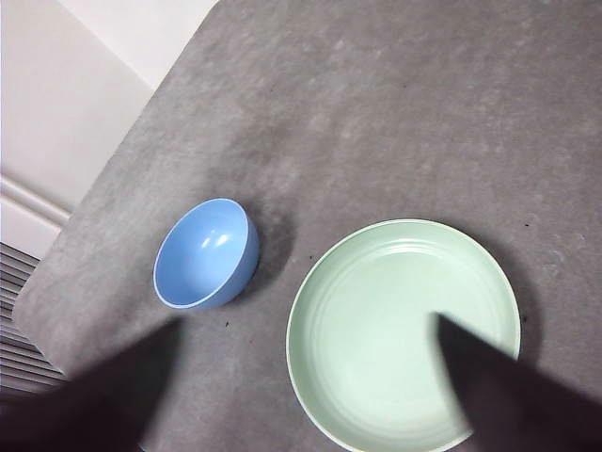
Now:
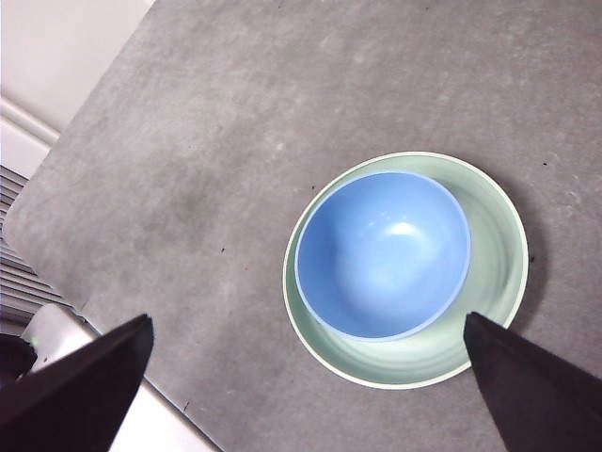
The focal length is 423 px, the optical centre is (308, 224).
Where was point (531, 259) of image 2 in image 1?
[524, 319]
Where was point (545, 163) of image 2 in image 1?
[526, 224]
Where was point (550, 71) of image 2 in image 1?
[522, 137]
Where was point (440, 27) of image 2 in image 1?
[418, 103]
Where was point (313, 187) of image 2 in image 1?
[311, 257]
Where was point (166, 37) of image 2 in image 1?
[168, 122]
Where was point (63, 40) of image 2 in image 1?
[71, 127]
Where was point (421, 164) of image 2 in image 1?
[411, 231]
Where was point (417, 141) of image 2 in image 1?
[405, 209]
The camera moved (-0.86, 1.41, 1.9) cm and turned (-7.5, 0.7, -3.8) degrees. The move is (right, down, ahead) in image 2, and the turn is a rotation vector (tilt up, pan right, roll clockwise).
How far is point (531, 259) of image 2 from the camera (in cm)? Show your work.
Match in image 1: (524, 319)
Lens distortion: small
Corrected for the turn = (524, 319) rotated by (7.5, -0.7, 3.8) degrees = (508, 275)
Shift in x = 508 - 531 = -23 px
Pixels from centre = 508 - 308 = 200 px
Depth = (focal length * move right - pixels from centre * move ahead) / shift = (423 * (-0.86) - 200 * 1.9) / (-23) = (-363.78 - 380) / (-23) = -743.78 / (-23) = 32.3 cm
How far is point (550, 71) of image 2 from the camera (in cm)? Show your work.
Match in image 1: (522, 137)
Lens distortion: small
Corrected for the turn = (522, 137) rotated by (7.5, -0.7, 3.8) degrees = (530, 93)
Shift in y = 93 - 71 = 22 px
Pixels from centre = 93 - 224 = -131 px
Depth = (focal length * move down - pixels from centre * move ahead) / shift = (423 * 1.41 - (-131) * 1.9) / 22 = (596.43 - (-248.9)) / 22 = 845.33 / 22 = 38.4 cm
